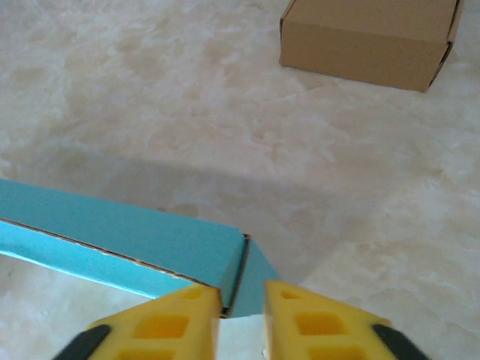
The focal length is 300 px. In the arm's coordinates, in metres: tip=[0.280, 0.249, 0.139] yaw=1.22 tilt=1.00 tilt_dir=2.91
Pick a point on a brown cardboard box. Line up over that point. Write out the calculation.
Brown cardboard box: at (388, 43)
Spot straight below the gripper: (242, 294)
Error right in the image ≈ 0.119 m
Error up in the image ≈ 0.219 m
Image right, in the arm's axes = (cos(yaw), sin(yaw)) = (cos(1.22), sin(1.22)) = (0.344, 0.939)
Image up, in the arm's axes = (-sin(yaw), cos(yaw)) = (-0.939, 0.344)
Move = error right × image right + error up × image up = 0.119 × (0.344, 0.939) + 0.219 × (-0.939, 0.344) = (-0.165, 0.187) m
Goal = tip + move = (0.280, 0.249) + (-0.165, 0.187) = (0.115, 0.436) m
Length of the move = √((-0.165)² + 0.187²) = 0.249 m
Lined up to begin with (within 0.02 m)? 0.249 ≥ 0.02, so no
